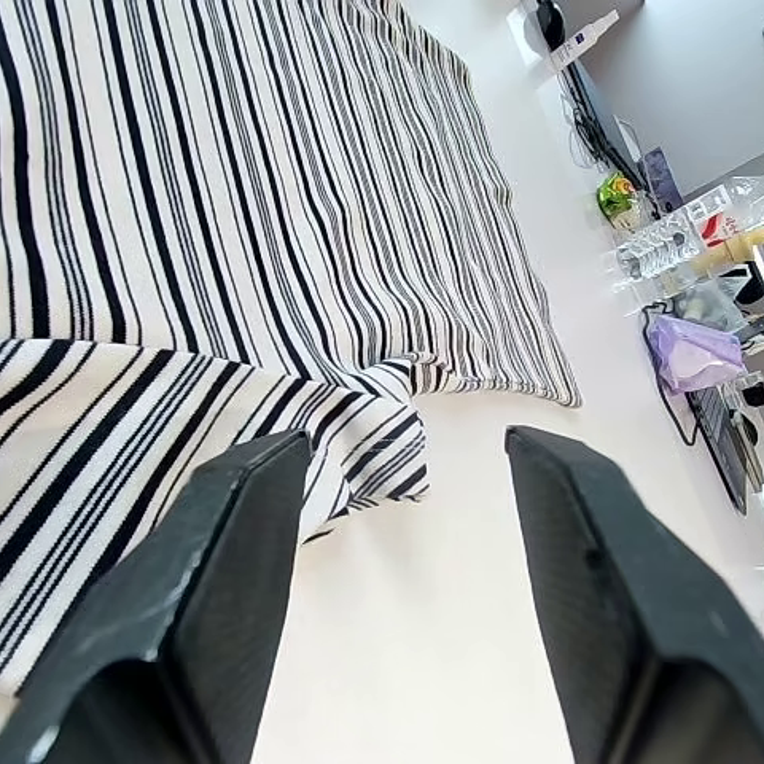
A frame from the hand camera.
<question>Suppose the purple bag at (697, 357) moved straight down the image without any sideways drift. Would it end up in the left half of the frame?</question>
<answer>no</answer>
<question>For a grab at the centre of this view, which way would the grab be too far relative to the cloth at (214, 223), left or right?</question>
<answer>right</answer>
